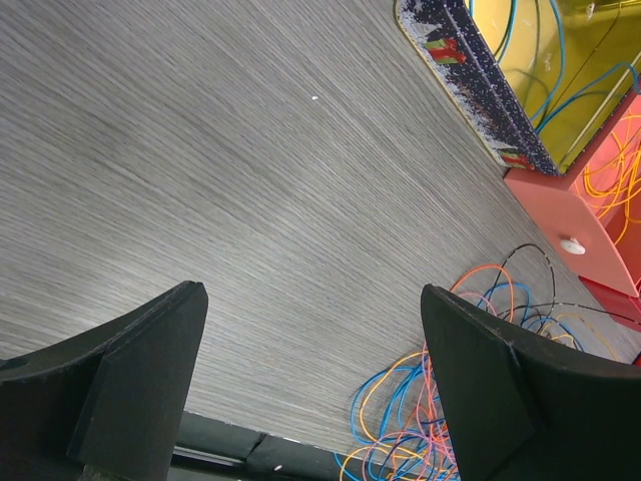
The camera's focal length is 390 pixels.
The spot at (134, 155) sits 20.3 centimetres from the camera.
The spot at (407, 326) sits 33.9 centimetres from the camera.
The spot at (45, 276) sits 20.1 centimetres from the camera.
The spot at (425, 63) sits 26.6 centimetres from the camera.
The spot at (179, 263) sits 23.1 centimetres from the camera.
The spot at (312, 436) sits 32.8 centimetres from the camera.
